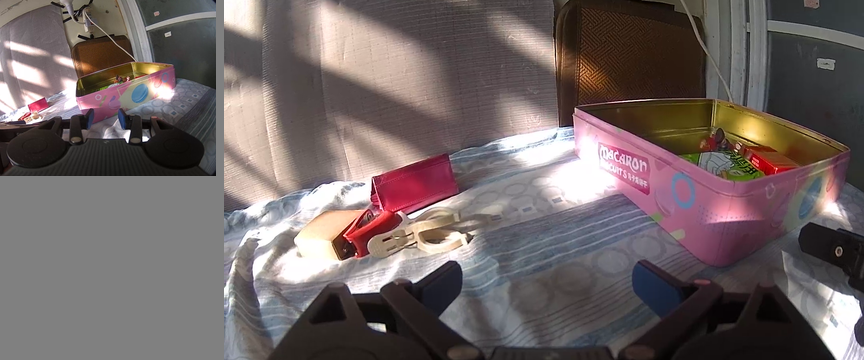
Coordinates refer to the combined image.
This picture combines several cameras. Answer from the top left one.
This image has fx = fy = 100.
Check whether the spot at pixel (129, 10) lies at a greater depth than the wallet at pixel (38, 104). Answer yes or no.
Yes.
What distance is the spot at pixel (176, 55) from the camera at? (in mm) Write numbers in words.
Three hundred sixty millimetres.
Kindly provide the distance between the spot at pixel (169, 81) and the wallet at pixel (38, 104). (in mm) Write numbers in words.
Five hundred twenty-three millimetres.
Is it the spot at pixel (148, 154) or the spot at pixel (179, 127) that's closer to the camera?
The spot at pixel (148, 154).
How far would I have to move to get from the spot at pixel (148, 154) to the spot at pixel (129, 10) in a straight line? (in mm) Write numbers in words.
Seven hundred thirty-nine millimetres.
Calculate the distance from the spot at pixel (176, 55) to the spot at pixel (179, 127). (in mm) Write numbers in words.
Three hundred sixty-nine millimetres.
